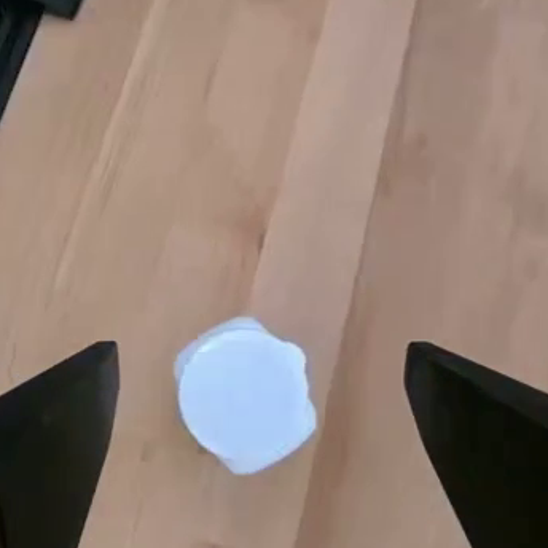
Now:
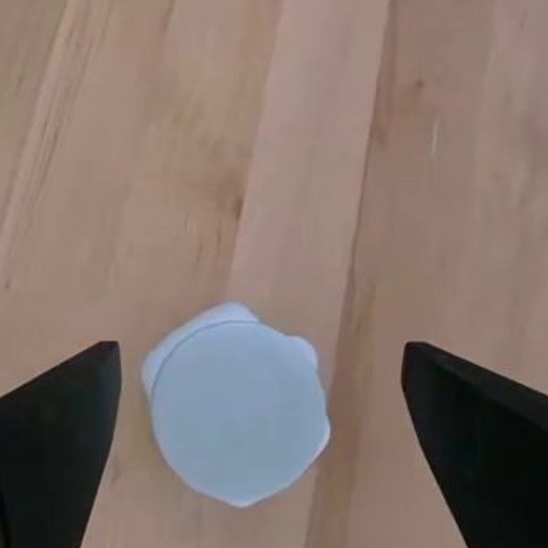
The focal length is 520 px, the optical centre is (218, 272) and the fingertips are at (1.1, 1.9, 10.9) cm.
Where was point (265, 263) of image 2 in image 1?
[280, 286]
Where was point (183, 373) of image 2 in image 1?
[208, 361]
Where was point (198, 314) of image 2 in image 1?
[220, 323]
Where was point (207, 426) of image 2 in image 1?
[223, 401]
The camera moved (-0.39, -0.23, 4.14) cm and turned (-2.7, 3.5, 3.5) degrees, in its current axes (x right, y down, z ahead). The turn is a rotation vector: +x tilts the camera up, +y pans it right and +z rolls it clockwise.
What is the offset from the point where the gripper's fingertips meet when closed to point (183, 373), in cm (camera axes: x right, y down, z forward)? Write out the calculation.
In image 1: (208, 361)
Lens distortion: small
With the camera's turn undone = (208, 361) rotated by (2.7, -3.5, -3.5) degrees = (181, 338)
Parallax in y = 338 - 373 = -35 px
Pixels from centre = 338 - 272 = 66 px
Depth = (focal length * move down - pixels from centre * move ahead) / parallax = (520 * (-0.23) - 66 * 4.14) / (-35) = (-119.6 - 273.24) / (-35) = -392.84 / (-35) = 11.2 cm
Right of the camera = (x - centre x) * depth / focal length = (183 - 218) * 11.2 / 520 = -0.8 cm
Down from the camera = (y - centre y) * depth / focal length = (373 - 272) * 11.2 / 520 = 2.2 cm
Offset = (right, down, depth) - fingertips = (-0.8, 2.2, 11.2) - (1.1, 1.9, 10.9) = (-1.9, 0.3, 0.3) cm
Is that point where the fingertips would close? yes
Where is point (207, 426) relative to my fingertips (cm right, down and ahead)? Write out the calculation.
In image 1: (223, 401)
Lens distortion: small
With the camera's turn undone = (223, 401) rotated by (2.7, -3.5, -3.5) degrees = (198, 376)
Parallax in y = 376 - 426 = -50 px
Pixels from centre = 376 - 272 = 104 px
Depth = (focal length * move down - pixels from centre * move ahead) / parallax = (520 * (-0.23) - 104 * 4.14) / (-50) = (-119.6 - 430.56) / (-50) = -550.16 / (-50) = 11.0 cm
Right of the camera = (x - centre x) * depth / focal length = (207 - 218) * 11.0 / 520 = -0.2 cm
Down from the camera = (y - centre y) * depth / focal length = (426 - 272) * 11.0 / 520 = 3.3 cm
Offset = (right, down, depth) - fingertips = (-0.2, 3.3, 11.0) - (1.1, 1.9, 10.9) = (-1.3, 1.4, 0.1) cm
Is that point where the fingertips would close? maybe
